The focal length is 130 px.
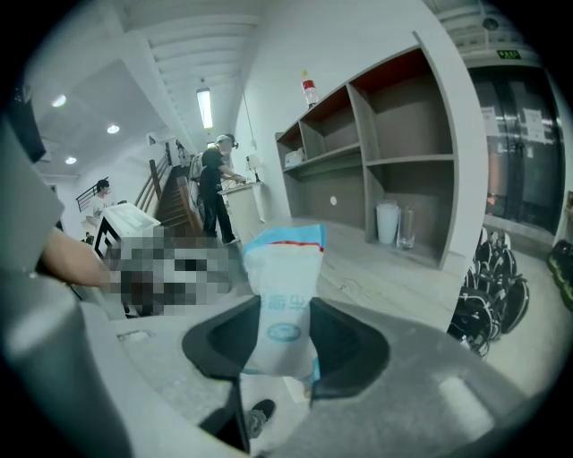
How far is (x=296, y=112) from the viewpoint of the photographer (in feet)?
2.386

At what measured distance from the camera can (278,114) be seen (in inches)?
35.84

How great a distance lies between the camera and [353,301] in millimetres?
252

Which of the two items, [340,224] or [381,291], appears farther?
[340,224]

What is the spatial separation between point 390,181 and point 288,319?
1.805ft

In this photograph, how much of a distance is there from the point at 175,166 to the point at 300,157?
570.3 centimetres

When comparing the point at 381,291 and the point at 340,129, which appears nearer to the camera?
the point at 381,291

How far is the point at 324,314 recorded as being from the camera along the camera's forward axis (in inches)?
3.29

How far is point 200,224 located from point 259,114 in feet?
7.270

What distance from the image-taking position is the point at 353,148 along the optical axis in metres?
0.393

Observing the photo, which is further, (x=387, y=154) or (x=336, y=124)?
(x=336, y=124)

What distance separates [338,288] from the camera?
29.9 cm

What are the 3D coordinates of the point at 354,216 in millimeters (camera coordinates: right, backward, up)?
(325, -629, 64)

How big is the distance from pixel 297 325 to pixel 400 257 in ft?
1.340

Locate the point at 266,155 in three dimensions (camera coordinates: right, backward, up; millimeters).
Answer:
(-248, -1395, 840)

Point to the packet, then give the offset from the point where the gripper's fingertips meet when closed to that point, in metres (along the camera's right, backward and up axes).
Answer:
[284, 300], offset (0.004, 0.003, -0.005)

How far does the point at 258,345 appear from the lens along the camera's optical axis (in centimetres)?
9.2

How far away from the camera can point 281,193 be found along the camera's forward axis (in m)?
1.344
